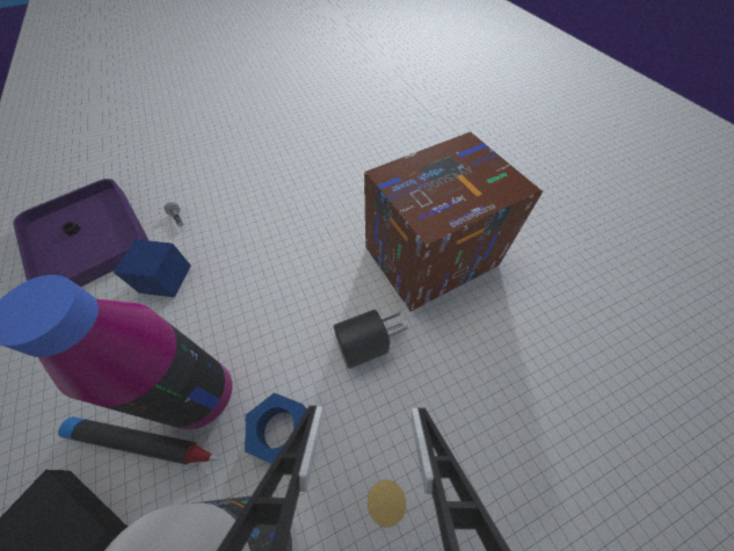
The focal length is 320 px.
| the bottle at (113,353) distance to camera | 0.141m |
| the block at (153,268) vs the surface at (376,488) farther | the block at (153,268) |
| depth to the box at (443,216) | 0.212m |
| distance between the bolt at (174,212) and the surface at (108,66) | 0.394m |
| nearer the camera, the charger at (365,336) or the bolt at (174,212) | the charger |
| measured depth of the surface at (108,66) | 0.514m |
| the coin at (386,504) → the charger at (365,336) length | 0.104m |
